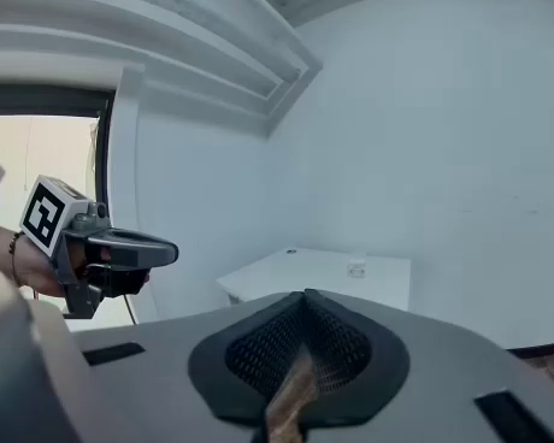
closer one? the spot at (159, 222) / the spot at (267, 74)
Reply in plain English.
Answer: Closer: the spot at (159, 222)
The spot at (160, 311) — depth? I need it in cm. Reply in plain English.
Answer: I'd say 90.0 cm.
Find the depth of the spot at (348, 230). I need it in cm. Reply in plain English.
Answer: Roughly 108.0 cm from the viewpoint.
